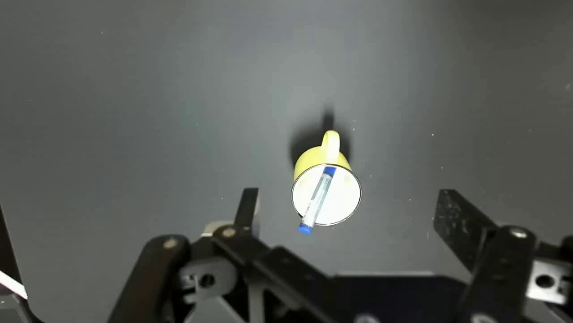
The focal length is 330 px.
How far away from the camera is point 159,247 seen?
10.4 cm

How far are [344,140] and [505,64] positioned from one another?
24.6 centimetres

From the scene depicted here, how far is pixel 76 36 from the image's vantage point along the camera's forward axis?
0.46 meters

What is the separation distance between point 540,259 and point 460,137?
440 millimetres

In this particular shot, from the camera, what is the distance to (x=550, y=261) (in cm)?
11.1

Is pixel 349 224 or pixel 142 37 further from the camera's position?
pixel 349 224

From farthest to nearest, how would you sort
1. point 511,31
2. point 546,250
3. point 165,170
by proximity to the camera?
point 165,170
point 511,31
point 546,250

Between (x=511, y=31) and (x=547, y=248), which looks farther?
(x=511, y=31)

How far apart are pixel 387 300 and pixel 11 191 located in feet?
2.24

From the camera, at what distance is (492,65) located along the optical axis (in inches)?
18.26

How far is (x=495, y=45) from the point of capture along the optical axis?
453 millimetres

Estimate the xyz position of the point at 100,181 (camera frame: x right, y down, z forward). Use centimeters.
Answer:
(-31.4, 3.2, 54.9)

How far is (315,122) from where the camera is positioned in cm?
50.0

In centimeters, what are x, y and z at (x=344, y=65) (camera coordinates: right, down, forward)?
(7.9, -13.8, 46.6)

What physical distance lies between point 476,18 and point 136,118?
1.652 ft

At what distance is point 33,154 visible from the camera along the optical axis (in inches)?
20.86

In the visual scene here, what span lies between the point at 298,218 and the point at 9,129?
478 mm

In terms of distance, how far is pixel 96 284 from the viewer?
2.084 feet

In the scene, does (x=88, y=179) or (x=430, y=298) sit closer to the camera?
(x=430, y=298)

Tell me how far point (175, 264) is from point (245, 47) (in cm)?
40.9

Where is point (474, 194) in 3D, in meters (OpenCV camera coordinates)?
(0.309, 0.052, 0.545)

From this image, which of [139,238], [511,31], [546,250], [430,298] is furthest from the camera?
[139,238]

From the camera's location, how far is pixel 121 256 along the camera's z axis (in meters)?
0.61
